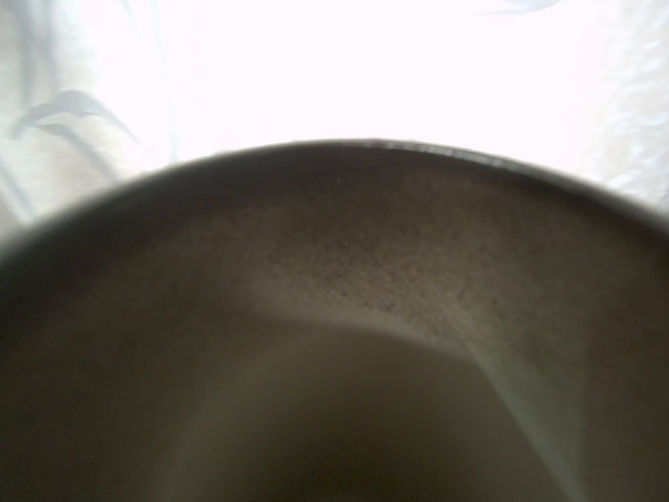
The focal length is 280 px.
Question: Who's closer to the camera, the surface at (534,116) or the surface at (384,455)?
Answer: surface at (384,455)

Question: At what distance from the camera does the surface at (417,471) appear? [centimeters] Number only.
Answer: 6.3

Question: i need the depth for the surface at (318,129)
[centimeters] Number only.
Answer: 29.0

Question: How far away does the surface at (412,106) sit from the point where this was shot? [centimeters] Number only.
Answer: 25.8

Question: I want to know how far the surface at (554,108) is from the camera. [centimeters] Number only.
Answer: 23.2

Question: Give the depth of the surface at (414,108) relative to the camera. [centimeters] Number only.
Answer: 25.9

